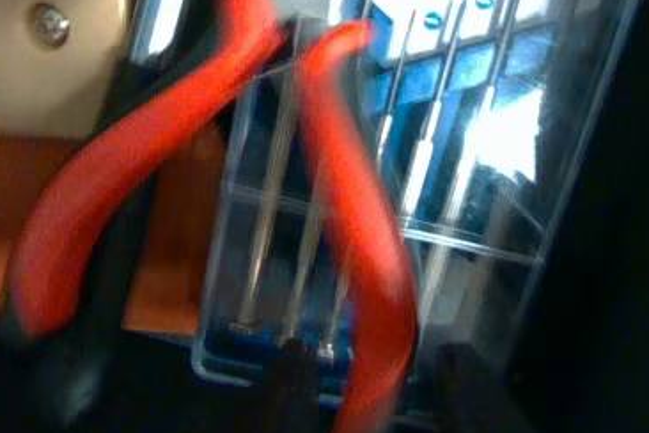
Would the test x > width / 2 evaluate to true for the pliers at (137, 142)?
No

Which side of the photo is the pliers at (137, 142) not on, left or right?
Right

